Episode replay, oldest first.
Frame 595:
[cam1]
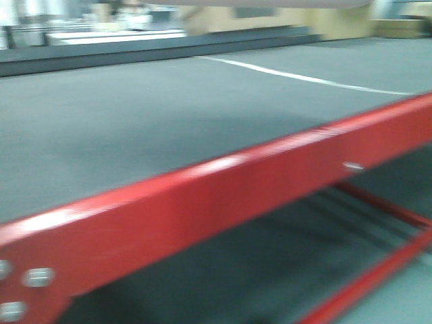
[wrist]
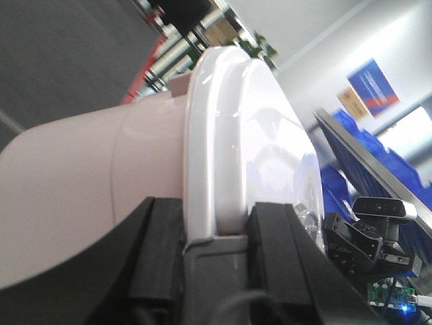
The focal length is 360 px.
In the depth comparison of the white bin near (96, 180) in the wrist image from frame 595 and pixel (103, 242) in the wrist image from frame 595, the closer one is pixel (103, 242) in the wrist image from frame 595.
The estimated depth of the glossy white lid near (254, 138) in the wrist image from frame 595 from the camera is 136mm.
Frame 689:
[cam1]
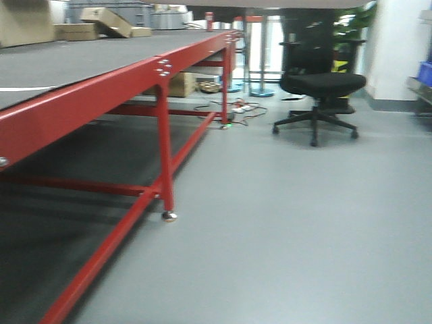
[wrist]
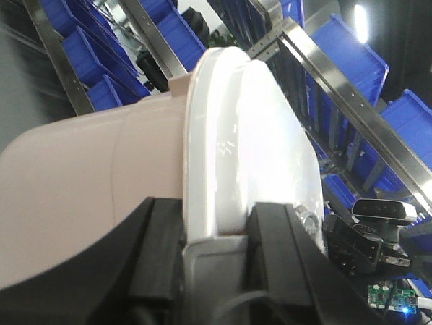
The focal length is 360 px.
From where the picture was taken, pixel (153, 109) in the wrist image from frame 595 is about 155mm away.
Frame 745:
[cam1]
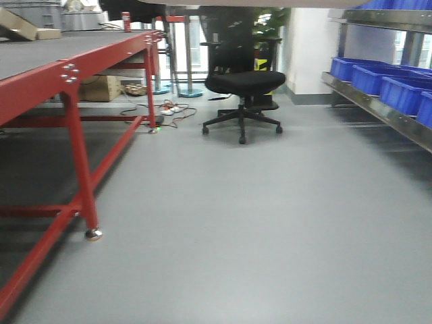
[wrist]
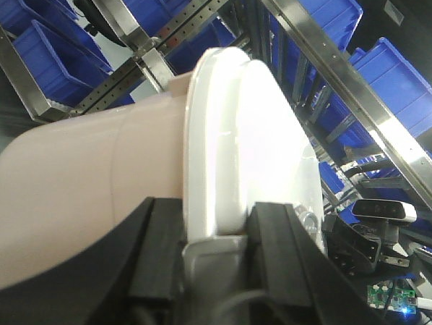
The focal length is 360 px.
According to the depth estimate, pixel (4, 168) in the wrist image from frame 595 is 165mm from the camera.
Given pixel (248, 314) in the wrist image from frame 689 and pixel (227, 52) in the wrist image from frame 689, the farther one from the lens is pixel (227, 52) in the wrist image from frame 689.
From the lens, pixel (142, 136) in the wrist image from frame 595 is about 142mm away.
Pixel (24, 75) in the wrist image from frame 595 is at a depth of 637mm.
